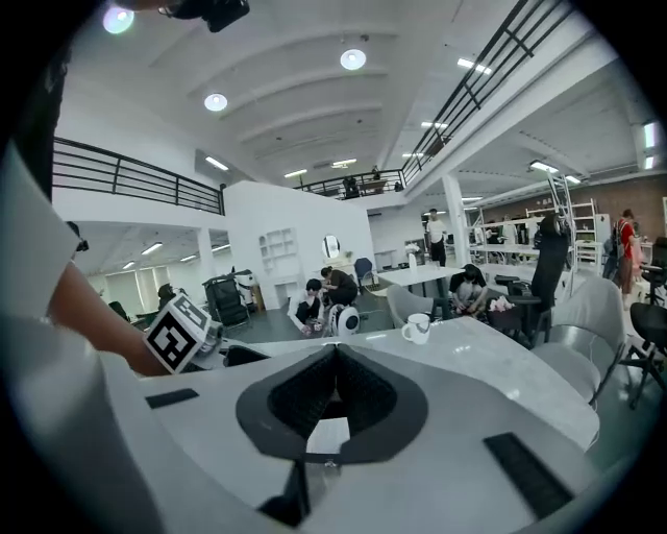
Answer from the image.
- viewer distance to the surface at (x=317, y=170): 7.69 m.
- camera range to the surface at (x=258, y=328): 2.68 m.
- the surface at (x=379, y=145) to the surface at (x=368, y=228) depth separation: 2.45 m.
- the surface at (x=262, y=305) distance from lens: 3.68 m.
